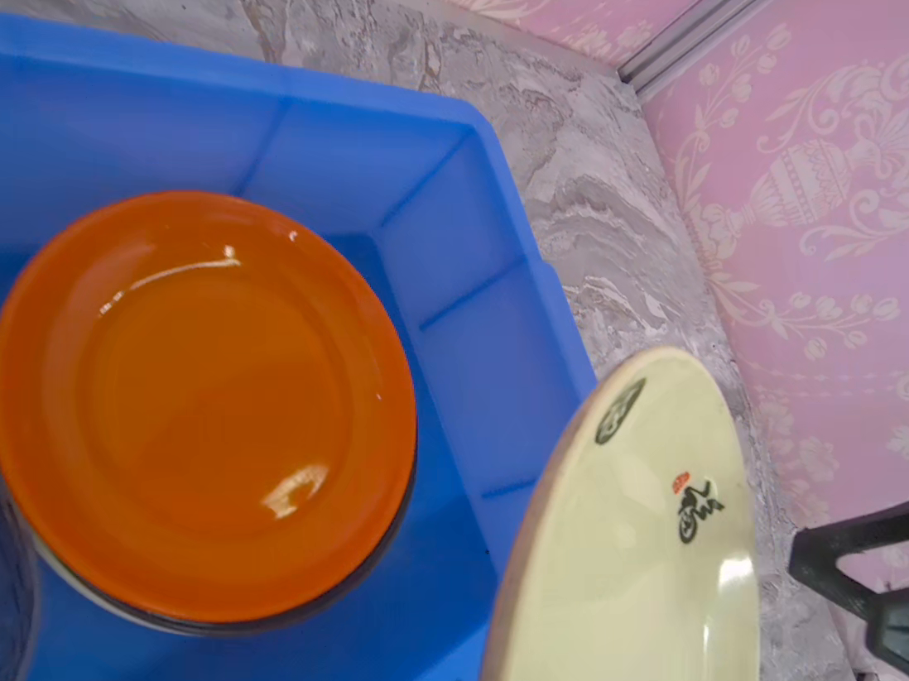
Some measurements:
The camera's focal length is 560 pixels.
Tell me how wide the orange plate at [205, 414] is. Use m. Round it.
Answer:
0.15
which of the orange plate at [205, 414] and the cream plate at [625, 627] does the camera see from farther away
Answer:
orange plate
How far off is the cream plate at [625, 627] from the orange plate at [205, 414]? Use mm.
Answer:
161
